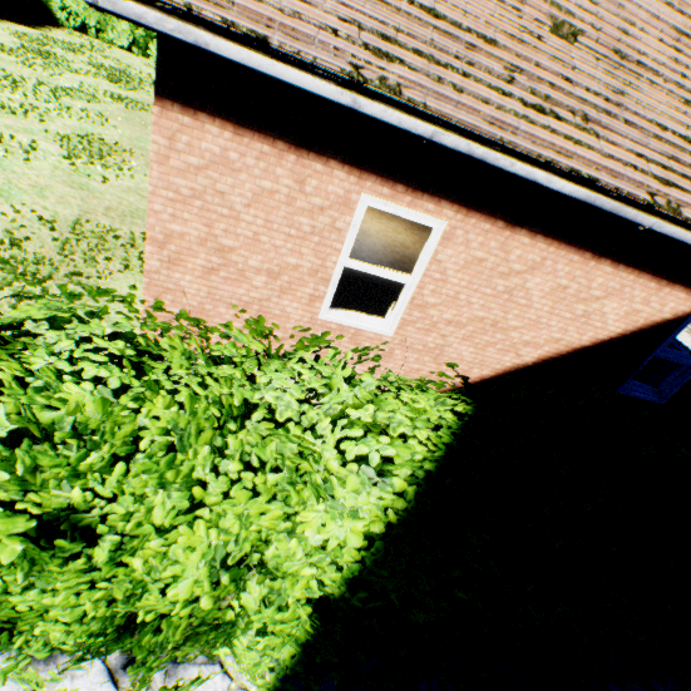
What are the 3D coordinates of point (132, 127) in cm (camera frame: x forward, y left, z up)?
(1287, 665, 677)

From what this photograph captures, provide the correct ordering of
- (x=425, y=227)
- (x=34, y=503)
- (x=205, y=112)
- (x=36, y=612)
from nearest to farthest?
(x=34, y=503) → (x=36, y=612) → (x=205, y=112) → (x=425, y=227)

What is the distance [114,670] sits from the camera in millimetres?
2512

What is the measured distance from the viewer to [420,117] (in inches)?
151

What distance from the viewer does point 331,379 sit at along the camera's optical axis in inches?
94.8

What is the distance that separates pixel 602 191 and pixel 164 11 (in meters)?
4.39

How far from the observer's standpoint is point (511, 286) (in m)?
5.19

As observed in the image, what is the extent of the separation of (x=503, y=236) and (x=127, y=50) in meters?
31.5

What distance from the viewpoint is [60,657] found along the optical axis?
97.4 inches

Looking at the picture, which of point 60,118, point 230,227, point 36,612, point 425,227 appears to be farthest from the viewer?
point 425,227

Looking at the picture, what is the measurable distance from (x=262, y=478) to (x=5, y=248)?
6344mm

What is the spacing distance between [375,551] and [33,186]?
9.19 m

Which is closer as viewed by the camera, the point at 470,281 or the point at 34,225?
the point at 470,281

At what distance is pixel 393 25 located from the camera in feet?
12.7

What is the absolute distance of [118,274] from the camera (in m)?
6.20

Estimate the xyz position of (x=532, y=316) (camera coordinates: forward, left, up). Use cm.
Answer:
(549, -253, 37)

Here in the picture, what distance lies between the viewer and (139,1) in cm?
322

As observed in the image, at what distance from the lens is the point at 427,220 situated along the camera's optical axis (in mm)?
4581

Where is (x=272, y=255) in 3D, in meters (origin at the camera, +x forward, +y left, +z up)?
(4.66, 0.83, 1.02)

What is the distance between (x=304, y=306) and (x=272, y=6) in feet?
9.22

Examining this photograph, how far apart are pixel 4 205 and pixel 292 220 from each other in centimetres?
559

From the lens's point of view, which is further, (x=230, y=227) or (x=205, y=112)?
(x=230, y=227)

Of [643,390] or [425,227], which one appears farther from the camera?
[425,227]
